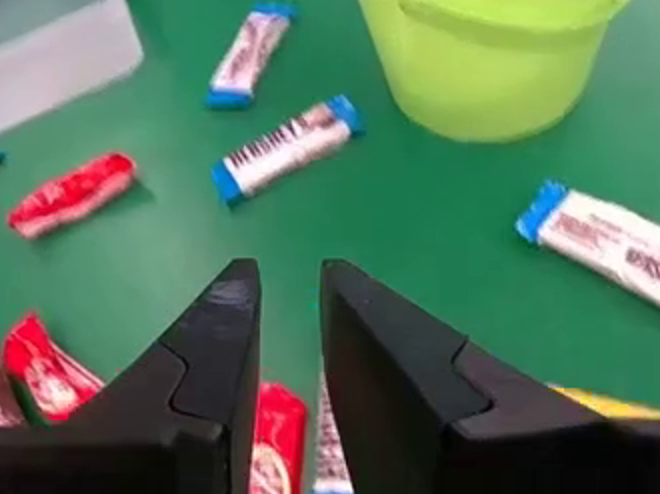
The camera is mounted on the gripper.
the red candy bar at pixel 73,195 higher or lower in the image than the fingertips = higher
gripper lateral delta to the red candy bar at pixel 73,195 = 114mm to the left
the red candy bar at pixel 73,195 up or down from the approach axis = down
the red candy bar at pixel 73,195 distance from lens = 395mm
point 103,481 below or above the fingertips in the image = below
